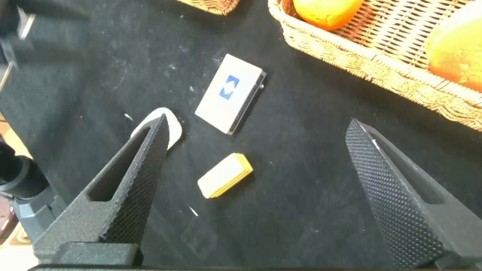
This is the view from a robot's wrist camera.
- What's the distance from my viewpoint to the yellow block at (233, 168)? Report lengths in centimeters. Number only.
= 30.4
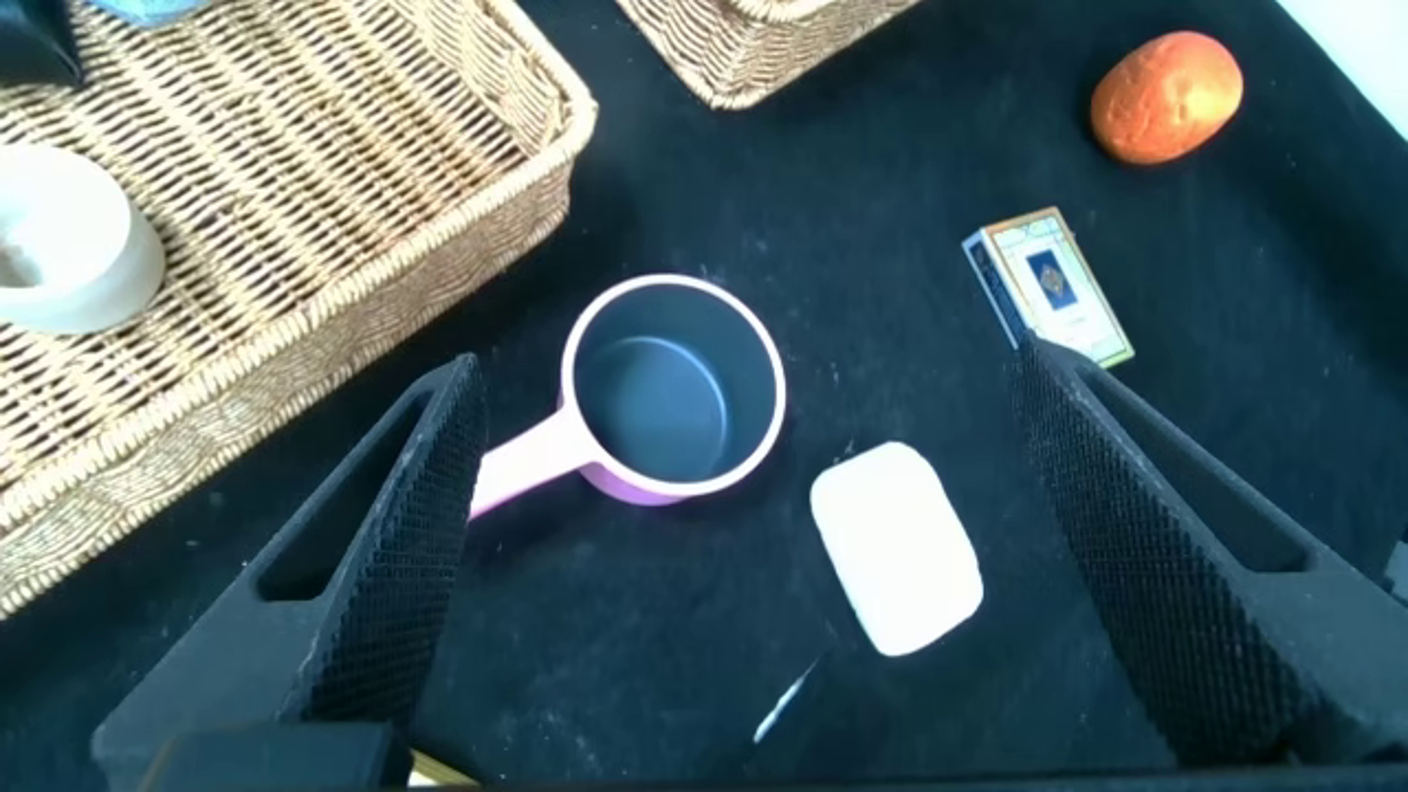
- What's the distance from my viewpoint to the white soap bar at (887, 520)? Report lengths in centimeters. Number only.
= 31.4
